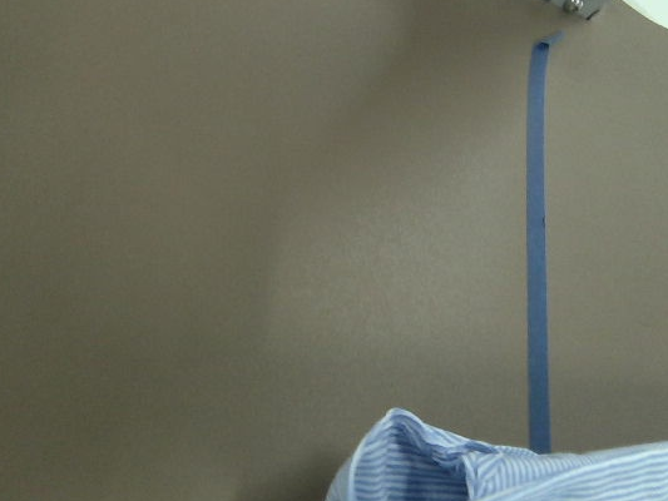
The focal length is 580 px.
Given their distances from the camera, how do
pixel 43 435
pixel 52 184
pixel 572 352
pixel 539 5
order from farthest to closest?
pixel 539 5 > pixel 572 352 > pixel 52 184 > pixel 43 435

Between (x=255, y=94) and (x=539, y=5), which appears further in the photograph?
(x=539, y=5)

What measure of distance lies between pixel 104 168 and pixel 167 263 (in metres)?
0.043

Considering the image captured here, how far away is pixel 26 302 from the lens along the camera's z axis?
0.188m

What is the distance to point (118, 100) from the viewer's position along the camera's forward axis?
0.223m

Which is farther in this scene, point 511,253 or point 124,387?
point 511,253

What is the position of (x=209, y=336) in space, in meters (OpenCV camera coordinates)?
(-0.044, 0.030, 0.205)

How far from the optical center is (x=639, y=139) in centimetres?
31.8

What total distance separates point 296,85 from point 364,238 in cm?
7.5

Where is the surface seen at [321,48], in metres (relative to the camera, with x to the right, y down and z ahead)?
(-0.006, -0.093, 0.265)

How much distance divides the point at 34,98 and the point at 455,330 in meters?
0.186

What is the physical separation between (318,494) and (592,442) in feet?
0.389

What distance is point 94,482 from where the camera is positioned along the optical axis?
178 millimetres

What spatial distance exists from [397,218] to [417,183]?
21mm

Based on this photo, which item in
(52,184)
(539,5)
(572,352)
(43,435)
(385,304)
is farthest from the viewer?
(539,5)

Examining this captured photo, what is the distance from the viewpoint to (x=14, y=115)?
20.7 cm

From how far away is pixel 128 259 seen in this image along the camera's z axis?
0.204 metres

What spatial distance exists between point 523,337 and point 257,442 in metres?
0.120

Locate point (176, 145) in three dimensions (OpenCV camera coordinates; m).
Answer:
(-0.062, -0.041, 0.225)

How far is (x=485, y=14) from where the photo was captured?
30.9 cm

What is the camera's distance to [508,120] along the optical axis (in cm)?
29.0

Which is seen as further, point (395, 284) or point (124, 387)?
point (395, 284)

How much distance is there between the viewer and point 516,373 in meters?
0.242
